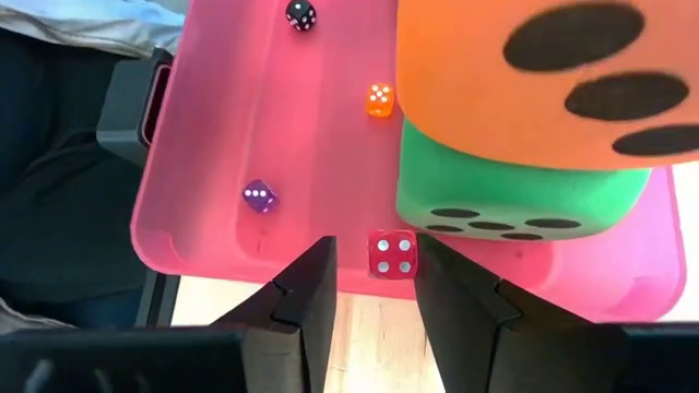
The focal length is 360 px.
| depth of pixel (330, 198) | 19 cm |
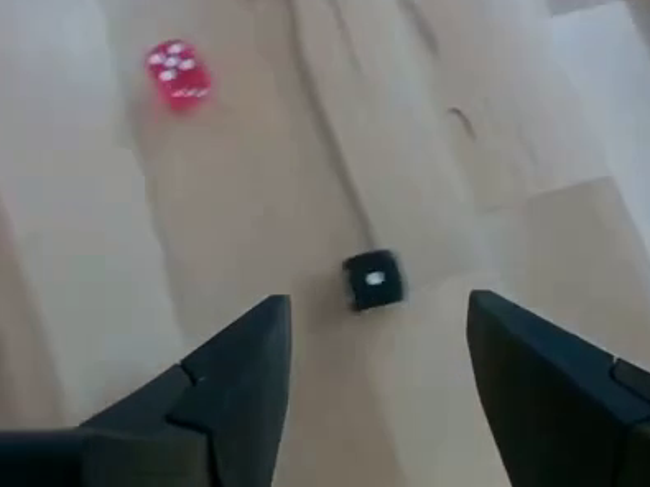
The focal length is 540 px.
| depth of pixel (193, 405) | 6 cm |
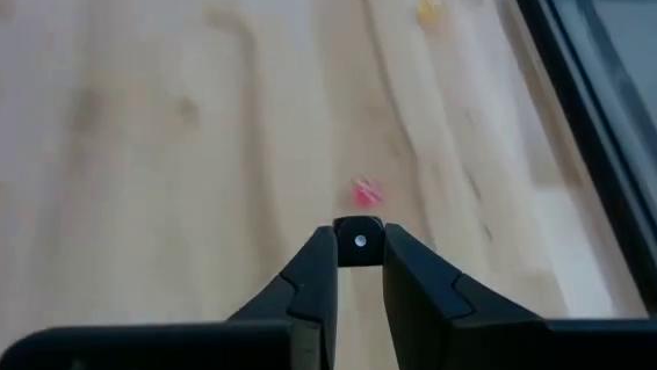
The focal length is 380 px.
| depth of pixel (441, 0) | 32 cm |
